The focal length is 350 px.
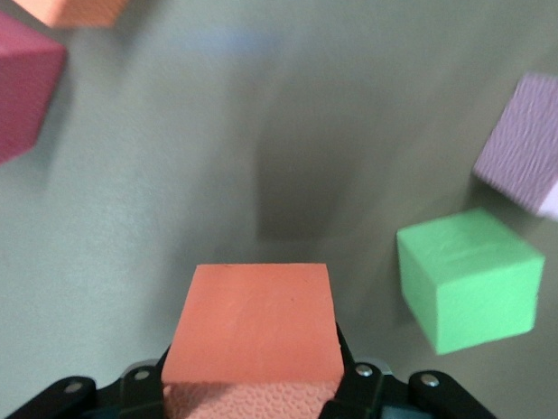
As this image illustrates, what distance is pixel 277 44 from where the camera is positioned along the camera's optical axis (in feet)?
0.58

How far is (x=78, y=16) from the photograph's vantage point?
0.13 metres

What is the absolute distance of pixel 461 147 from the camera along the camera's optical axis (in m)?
0.21

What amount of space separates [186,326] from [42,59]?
0.14m

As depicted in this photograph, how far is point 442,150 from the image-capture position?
0.21 m

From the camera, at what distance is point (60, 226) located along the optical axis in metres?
0.22

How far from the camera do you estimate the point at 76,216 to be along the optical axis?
0.21m

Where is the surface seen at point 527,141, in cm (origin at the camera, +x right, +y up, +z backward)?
(13.2, 3.6, -18.1)

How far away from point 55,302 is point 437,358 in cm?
31.0

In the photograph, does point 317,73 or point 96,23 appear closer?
point 96,23

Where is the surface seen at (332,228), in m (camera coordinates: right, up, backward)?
(0.036, -0.012, -0.232)

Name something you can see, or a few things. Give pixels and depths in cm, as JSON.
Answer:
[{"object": "green cube", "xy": [467, 280], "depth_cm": 18.5}, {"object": "orange block", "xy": [251, 319], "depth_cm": 12.6}]

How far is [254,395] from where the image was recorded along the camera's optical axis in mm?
104

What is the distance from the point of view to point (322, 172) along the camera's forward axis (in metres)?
0.21

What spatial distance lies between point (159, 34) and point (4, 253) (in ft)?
0.56

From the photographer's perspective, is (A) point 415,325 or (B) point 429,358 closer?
(A) point 415,325

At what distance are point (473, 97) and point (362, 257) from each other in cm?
12.2

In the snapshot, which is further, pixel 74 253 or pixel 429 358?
pixel 429 358
